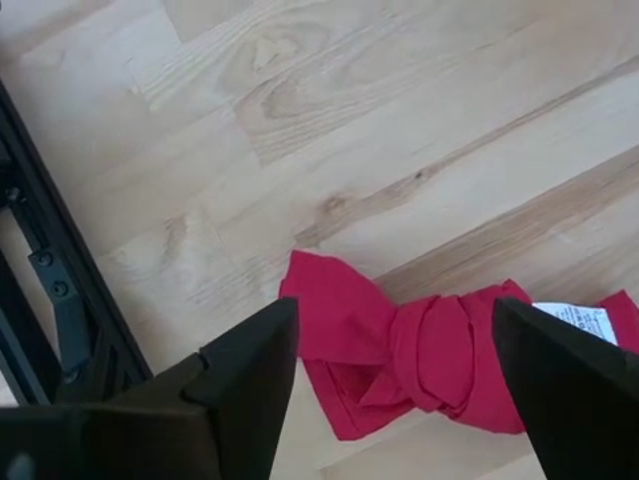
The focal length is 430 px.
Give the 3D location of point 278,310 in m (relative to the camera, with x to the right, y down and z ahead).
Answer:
(-0.009, 0.016, 0.097)

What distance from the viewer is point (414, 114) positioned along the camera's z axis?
261mm

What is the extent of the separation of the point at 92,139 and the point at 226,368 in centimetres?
27.5

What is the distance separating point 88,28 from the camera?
292 mm

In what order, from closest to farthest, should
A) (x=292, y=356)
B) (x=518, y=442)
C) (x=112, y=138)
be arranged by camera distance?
(x=292, y=356) → (x=518, y=442) → (x=112, y=138)

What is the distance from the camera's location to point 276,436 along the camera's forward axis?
0.292 feet

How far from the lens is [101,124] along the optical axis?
0.29 meters

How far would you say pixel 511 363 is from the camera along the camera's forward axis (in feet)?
0.30

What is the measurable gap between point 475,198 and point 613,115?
9.5 centimetres

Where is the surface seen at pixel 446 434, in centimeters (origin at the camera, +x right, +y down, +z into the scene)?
(8.1, 12.3, 26.4)

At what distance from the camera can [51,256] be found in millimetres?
274

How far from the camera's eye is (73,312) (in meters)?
0.27

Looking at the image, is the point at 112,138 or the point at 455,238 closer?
the point at 455,238

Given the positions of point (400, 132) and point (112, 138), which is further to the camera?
point (112, 138)

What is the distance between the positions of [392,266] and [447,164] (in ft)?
0.23

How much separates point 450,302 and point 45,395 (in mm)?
256

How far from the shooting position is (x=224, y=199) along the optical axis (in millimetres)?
282

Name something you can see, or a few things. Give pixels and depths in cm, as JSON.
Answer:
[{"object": "red cloth", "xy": [437, 354], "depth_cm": 21.7}]
